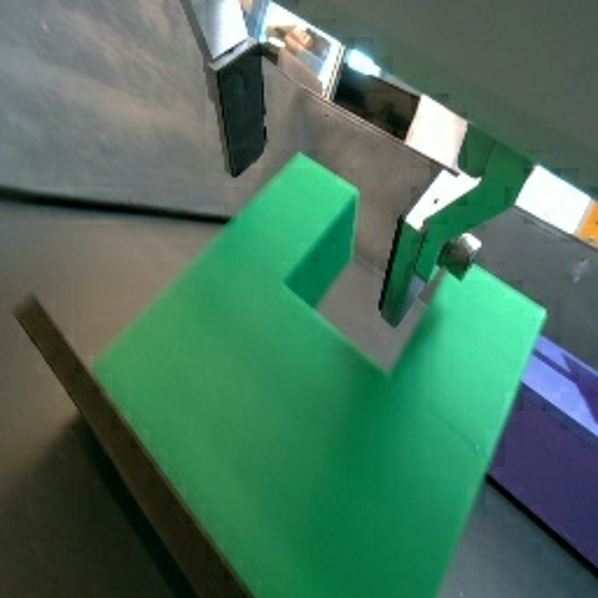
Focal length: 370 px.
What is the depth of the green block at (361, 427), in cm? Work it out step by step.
Real span ≈ 10.6 cm
Opposite edges: (158, 297), (472, 498)
Apparent span = sqrt((472 - 158)^2 + (498 - 297)^2) = 373 px
Depth = focal length * real span / apparent span = 370 * 10.6 / 373 = 10.5 cm
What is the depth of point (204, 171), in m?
0.380
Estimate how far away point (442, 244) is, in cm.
10.9
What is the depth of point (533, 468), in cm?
21.7
